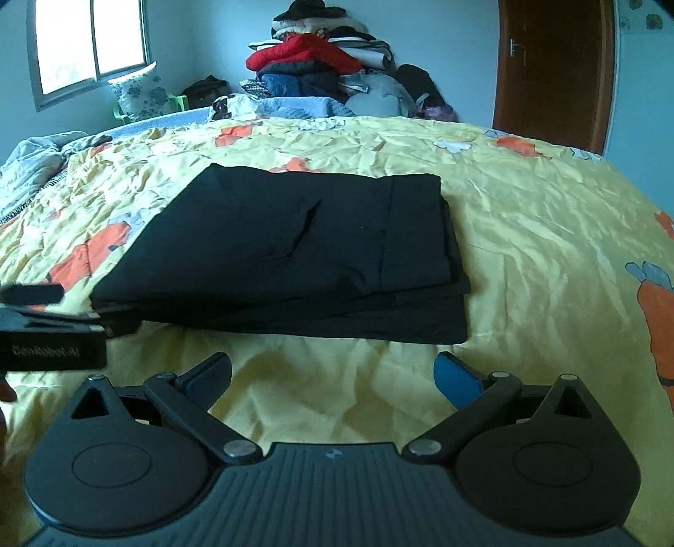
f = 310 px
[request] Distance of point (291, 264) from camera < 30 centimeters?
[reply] Yes
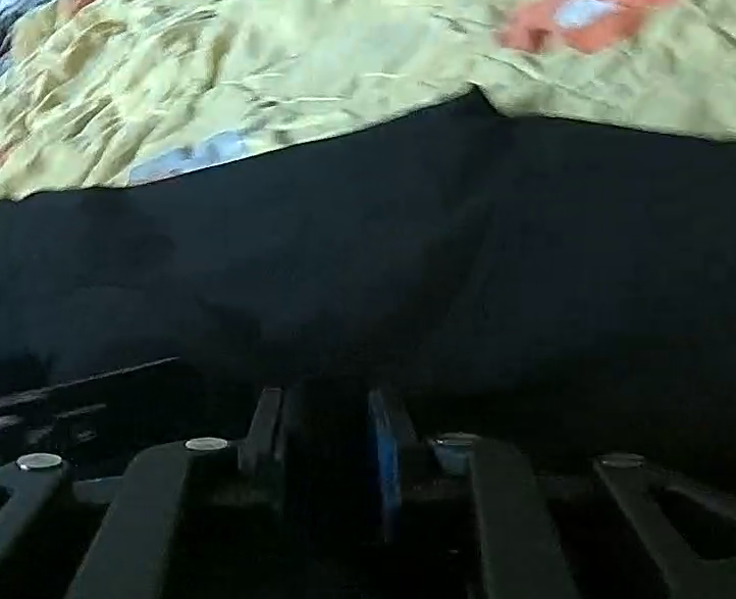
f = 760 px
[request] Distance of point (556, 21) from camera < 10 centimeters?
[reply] No
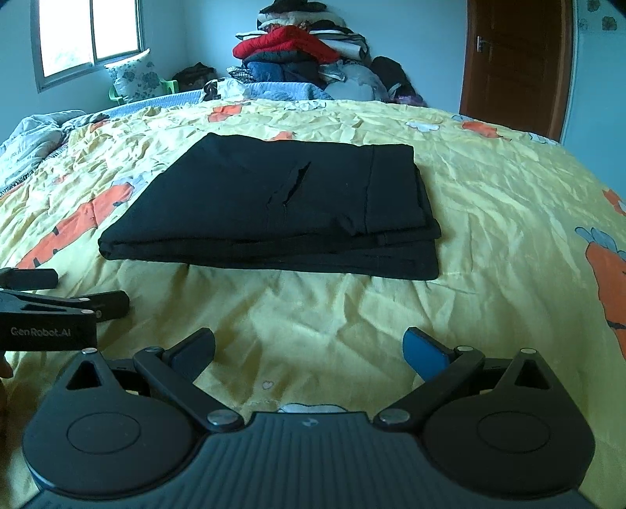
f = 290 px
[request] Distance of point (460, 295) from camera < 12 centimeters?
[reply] No
